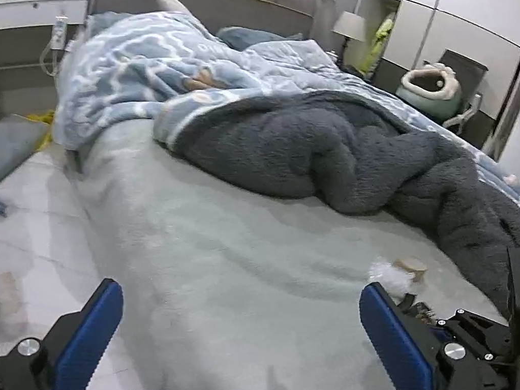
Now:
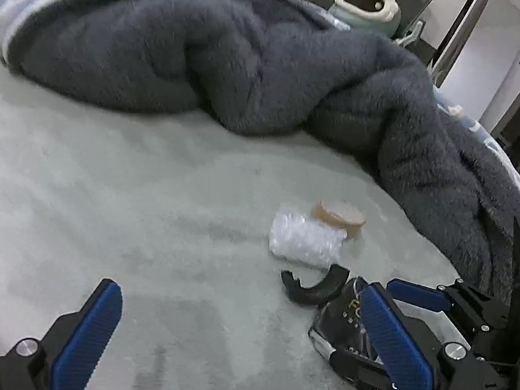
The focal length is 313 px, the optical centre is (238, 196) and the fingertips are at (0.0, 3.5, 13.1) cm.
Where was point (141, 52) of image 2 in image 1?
[284, 157]
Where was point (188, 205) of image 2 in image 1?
[318, 258]
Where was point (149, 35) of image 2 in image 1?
[290, 146]
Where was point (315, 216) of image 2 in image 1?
[395, 265]
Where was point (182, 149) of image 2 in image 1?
[309, 223]
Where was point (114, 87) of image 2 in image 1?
[263, 179]
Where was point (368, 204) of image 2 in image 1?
[430, 261]
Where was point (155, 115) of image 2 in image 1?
[287, 199]
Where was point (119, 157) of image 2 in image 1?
[272, 226]
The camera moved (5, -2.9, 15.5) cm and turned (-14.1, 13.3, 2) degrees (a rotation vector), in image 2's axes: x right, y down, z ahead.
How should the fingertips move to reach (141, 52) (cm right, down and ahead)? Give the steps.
Match in image 1: (284, 157)
Lens distortion: too large to triangulate
Depth ≈ 25.6 cm
Right of the camera ≈ -8.9 cm
Down from the camera ≈ -13.3 cm
From the fingertips = (right, down, depth) - fingertips = (-8.9, -13.3, 25.6) - (0.0, 3.5, 13.1) = (-8.9, -16.8, 12.5) cm
Is that point where the fingertips would close? no
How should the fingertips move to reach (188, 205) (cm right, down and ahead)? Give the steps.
Match in image 1: (318, 258)
Lens distortion: too large to triangulate
Depth ≈ 24.5 cm
Right of the camera = (x - centre x) · depth / focal length = (188 - 238) · 24.5 / 313 = -3.9 cm
Down from the camera = (y - centre y) · depth / focal length = (205 - 196) · 24.5 / 313 = 0.7 cm
From the fingertips = (right, down, depth) - fingertips = (-3.9, 0.7, 24.5) - (0.0, 3.5, 13.1) = (-3.9, -2.8, 11.4) cm
Is that point where the fingertips would close? no
